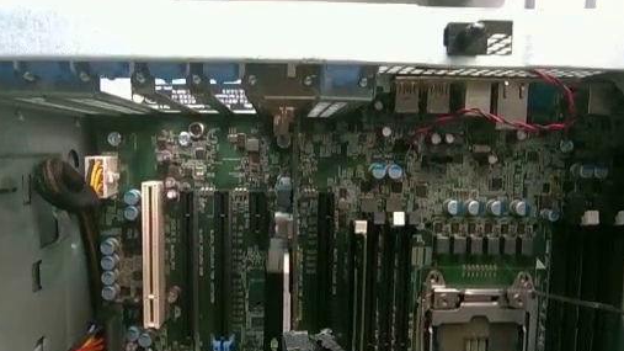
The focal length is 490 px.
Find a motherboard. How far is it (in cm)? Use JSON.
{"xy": [374, 238], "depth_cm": 29.0}
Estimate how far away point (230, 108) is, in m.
0.255
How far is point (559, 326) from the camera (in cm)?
30.0
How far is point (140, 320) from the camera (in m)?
0.293
